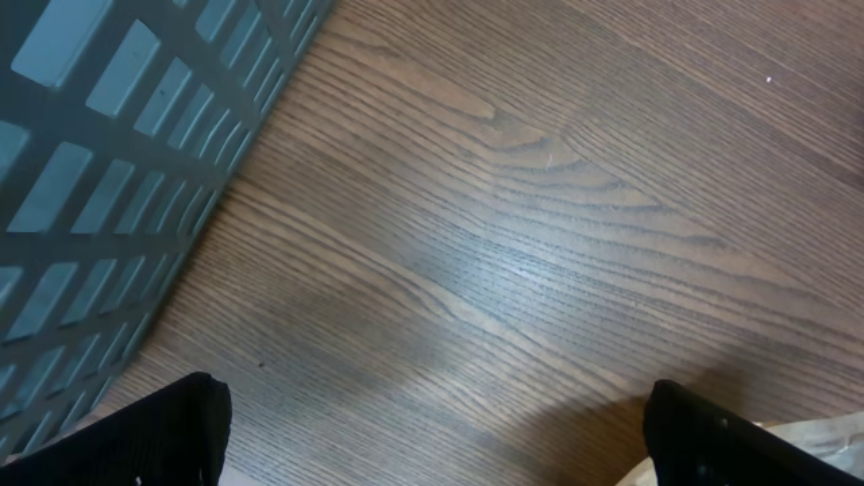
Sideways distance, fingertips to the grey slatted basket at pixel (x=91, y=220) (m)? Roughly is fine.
0.11 m to the left
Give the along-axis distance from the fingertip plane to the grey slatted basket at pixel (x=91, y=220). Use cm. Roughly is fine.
6 cm
